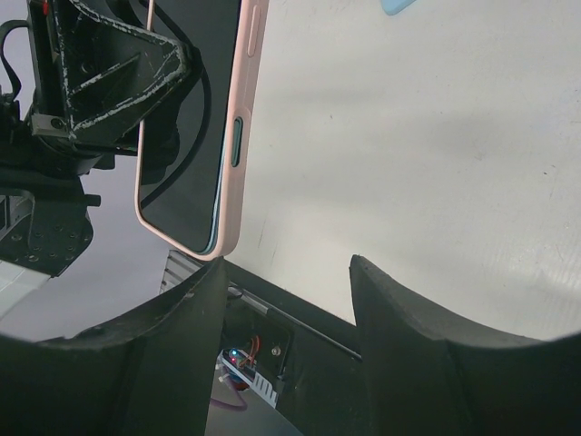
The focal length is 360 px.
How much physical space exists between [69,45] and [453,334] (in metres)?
0.226

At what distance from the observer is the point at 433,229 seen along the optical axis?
39.8 cm

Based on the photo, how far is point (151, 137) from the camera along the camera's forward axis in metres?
0.180

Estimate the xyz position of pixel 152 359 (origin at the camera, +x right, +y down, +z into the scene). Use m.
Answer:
(-0.027, 0.027, 0.069)

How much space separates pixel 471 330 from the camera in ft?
0.246

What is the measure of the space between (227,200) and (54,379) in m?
0.102

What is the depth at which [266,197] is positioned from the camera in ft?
1.978

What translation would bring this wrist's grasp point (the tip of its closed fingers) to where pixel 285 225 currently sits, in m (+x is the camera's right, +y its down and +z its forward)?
(-0.008, -0.013, 0.412)

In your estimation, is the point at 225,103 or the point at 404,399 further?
the point at 225,103

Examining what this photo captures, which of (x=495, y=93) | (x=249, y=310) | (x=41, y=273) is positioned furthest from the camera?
(x=249, y=310)

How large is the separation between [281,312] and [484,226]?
0.306m

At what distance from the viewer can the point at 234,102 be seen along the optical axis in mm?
134

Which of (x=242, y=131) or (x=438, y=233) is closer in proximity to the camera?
(x=242, y=131)

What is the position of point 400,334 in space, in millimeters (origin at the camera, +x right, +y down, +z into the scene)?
(25, 26, 81)

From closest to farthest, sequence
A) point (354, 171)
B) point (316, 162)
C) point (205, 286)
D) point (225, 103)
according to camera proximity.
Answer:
point (205, 286)
point (225, 103)
point (354, 171)
point (316, 162)

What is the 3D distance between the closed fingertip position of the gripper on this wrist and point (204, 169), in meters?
0.054

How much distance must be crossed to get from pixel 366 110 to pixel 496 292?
281mm

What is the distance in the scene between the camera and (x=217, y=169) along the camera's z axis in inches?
5.65

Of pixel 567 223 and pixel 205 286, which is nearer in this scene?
pixel 205 286

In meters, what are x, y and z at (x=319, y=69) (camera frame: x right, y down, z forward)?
(0.044, -0.244, 0.562)

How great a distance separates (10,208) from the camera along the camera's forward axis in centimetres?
27.3

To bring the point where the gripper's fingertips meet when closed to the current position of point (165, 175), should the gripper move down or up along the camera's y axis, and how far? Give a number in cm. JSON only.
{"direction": "up", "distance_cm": 4.1}

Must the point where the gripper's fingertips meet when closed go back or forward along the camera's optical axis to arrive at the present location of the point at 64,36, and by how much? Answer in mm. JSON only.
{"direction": "forward", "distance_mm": 39}

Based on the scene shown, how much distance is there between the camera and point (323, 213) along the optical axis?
51.2 centimetres

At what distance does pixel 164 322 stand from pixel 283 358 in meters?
0.466

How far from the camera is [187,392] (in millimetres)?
91

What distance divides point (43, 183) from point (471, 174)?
15.71 inches
